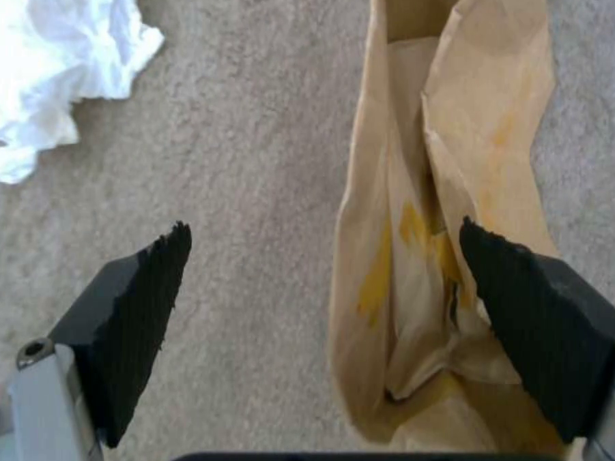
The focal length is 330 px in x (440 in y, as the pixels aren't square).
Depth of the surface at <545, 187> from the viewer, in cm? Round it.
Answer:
Its depth is about 18 cm.
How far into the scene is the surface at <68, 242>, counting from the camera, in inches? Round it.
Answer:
7 in.
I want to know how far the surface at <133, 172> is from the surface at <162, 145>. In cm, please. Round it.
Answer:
Roughly 2 cm in a straight line.
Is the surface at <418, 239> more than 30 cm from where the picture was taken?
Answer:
no
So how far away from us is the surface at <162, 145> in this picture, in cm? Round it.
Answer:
Its depth is about 18 cm.
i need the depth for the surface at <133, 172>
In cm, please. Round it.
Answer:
Somewhere near 17 cm.
